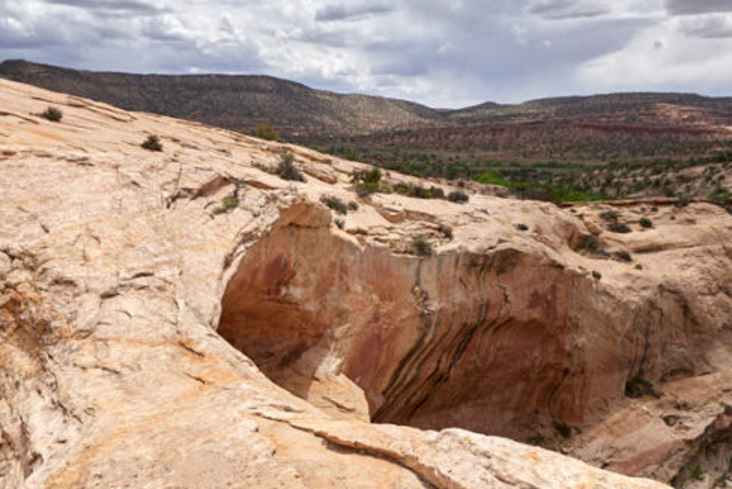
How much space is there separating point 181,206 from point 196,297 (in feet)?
7.78

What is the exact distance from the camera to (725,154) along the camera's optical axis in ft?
277

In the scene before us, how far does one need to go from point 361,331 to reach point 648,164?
70908 millimetres

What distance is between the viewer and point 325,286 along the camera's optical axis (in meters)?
13.9

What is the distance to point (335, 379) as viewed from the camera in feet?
43.6

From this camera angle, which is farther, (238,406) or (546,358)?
(546,358)

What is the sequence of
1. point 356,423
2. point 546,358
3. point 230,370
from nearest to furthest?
point 356,423 < point 230,370 < point 546,358

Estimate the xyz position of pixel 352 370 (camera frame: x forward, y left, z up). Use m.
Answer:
(14.62, 0.39, -3.03)

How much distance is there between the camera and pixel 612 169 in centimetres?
7719

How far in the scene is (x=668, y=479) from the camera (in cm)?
2006

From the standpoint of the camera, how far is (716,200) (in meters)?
26.6

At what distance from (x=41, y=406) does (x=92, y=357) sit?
0.84 m

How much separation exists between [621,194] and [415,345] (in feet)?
160

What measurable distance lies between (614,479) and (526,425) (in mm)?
16422

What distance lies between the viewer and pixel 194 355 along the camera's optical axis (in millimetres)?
7541

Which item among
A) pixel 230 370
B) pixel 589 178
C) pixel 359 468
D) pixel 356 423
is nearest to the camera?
pixel 359 468

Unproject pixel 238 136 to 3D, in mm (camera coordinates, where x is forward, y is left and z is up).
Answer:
(27662, 5774, 4627)

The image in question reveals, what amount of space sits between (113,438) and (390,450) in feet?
9.19

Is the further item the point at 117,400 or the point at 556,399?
the point at 556,399

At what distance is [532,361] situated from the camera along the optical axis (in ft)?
66.5

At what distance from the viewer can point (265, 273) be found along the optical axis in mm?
12432

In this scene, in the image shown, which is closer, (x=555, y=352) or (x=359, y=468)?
(x=359, y=468)

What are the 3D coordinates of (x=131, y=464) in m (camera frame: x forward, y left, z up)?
(5.42, 2.22, -2.08)
